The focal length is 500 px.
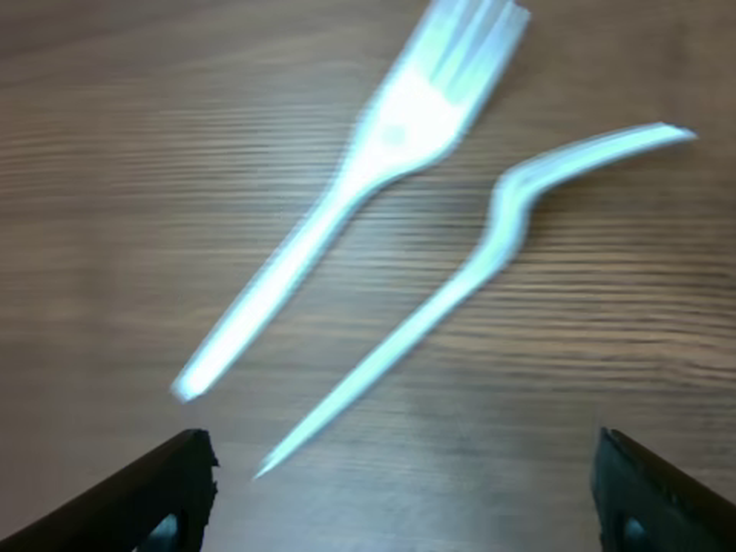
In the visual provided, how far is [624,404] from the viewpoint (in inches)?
5.64

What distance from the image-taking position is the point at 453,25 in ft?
0.49

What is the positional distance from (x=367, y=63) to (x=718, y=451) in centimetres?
16.0

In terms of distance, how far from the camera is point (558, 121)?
144 millimetres

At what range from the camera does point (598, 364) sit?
5.71 inches

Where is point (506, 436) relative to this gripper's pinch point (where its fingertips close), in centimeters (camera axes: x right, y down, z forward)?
(3.8, 1.7, 6.1)

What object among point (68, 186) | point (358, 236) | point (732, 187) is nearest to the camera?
point (732, 187)

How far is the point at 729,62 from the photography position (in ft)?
0.42

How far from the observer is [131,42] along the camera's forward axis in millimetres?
192

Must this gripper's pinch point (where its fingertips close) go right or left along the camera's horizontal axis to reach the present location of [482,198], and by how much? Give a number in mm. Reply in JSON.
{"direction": "right", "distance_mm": 29}

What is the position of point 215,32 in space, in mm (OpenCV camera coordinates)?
(-54, -86, 180)

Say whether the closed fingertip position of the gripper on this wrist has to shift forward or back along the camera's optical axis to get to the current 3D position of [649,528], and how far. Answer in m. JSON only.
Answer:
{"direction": "back", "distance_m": 0.024}

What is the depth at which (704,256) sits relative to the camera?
0.13 m

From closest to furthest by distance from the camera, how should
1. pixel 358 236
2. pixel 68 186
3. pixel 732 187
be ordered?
pixel 732 187
pixel 358 236
pixel 68 186

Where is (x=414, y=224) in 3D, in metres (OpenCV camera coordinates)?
(0.015, -0.017, 0.161)

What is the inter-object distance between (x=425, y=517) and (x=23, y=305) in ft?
0.61

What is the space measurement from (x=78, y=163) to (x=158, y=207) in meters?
0.04

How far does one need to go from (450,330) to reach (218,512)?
117 mm

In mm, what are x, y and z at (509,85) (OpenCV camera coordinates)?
(43, -58, 148)

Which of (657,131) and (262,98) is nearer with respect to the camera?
(657,131)

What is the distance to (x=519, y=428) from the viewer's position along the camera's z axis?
0.15 m

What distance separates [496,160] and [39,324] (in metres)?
0.20

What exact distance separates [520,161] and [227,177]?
102 millimetres

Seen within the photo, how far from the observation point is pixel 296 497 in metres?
0.18

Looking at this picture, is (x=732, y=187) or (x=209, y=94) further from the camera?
(x=209, y=94)

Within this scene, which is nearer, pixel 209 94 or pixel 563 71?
pixel 563 71

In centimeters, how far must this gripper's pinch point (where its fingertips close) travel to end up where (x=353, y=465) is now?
8.7
